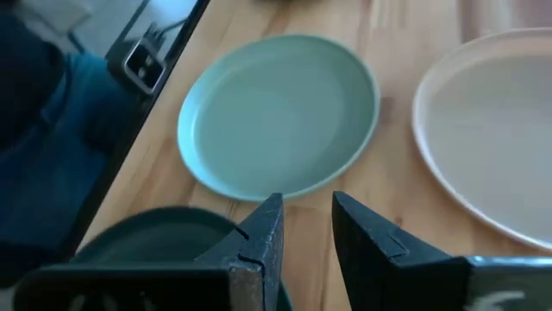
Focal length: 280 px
The Euclidean distance from the gripper fingertips to the pale sage green plate at x=279, y=117 is 0.172 m.
